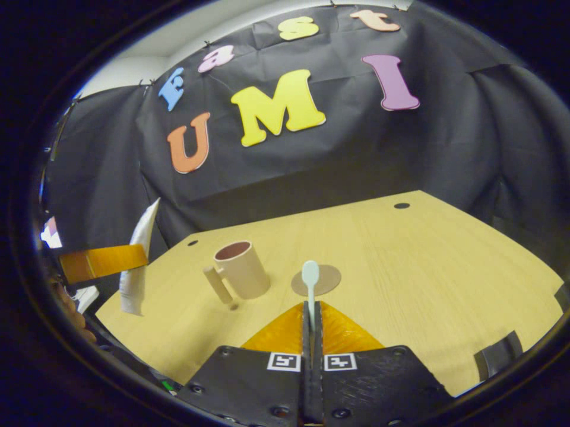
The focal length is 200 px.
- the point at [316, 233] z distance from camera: 52.1 centimetres
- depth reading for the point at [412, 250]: 29.6 centimetres
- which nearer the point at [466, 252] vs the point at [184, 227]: the point at [466, 252]
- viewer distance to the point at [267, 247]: 52.9 centimetres
